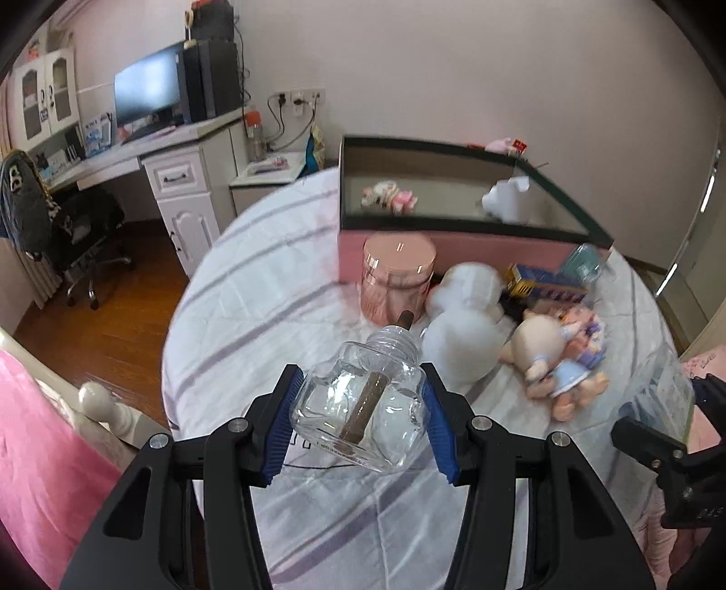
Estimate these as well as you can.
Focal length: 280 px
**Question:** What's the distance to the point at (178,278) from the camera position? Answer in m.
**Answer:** 1.258 m

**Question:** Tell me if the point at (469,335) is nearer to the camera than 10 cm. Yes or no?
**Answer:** No

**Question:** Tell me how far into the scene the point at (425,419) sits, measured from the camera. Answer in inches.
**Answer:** 4.0 in

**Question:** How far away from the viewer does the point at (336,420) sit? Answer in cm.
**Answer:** 9.8 cm

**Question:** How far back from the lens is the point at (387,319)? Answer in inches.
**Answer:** 7.2 in

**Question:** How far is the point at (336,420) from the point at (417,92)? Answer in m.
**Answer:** 1.433 m

